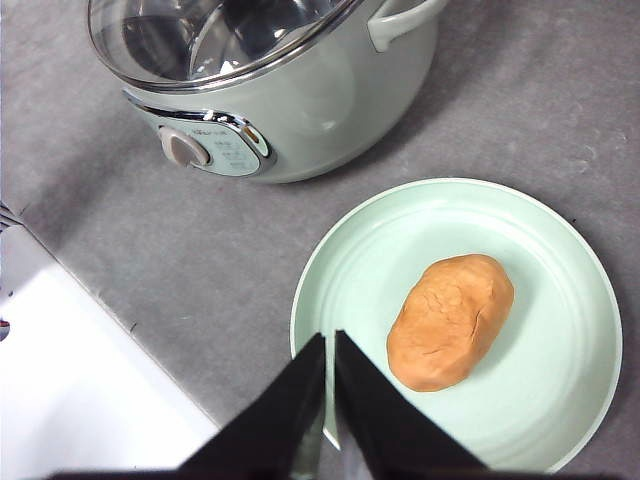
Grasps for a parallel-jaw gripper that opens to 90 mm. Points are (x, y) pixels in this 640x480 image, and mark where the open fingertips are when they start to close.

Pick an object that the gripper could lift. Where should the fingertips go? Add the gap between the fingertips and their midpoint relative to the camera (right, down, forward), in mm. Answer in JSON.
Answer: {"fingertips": [[398, 294], [510, 356]], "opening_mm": 74, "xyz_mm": [74, 51, 276]}

